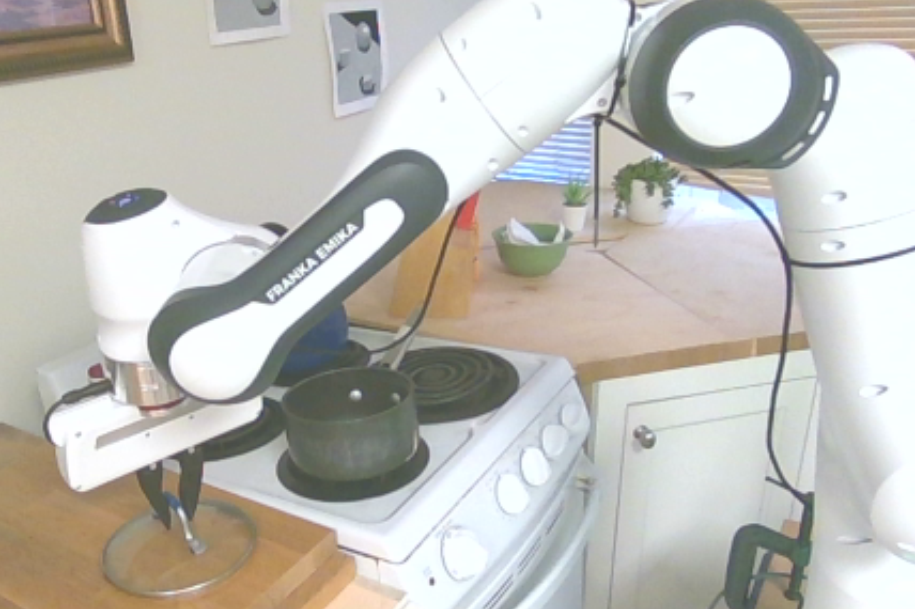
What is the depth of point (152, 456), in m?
0.801
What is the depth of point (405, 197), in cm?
58.2
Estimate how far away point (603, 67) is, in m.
0.574
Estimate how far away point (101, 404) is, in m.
0.757
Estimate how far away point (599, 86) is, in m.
0.589
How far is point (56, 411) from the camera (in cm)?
73.8
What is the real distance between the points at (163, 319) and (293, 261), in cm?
11.0
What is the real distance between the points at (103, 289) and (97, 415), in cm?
12.1
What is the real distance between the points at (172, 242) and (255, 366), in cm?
13.9
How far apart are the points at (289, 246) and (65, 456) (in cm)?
30.7
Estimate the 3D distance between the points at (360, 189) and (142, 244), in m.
0.198
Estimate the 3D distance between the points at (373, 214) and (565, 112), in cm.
15.3
